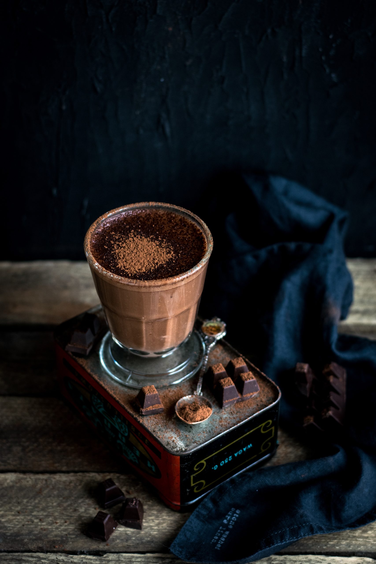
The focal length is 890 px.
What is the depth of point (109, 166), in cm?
76.4
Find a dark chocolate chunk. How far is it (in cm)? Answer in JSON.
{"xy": [322, 397], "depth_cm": 66.1}
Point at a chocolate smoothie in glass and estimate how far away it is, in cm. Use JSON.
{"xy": [149, 273], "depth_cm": 58.6}
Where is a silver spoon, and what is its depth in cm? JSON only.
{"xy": [210, 341], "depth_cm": 66.2}
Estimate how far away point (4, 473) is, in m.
0.633
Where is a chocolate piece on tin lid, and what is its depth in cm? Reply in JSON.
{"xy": [84, 335], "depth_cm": 64.5}
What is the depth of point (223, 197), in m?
0.766
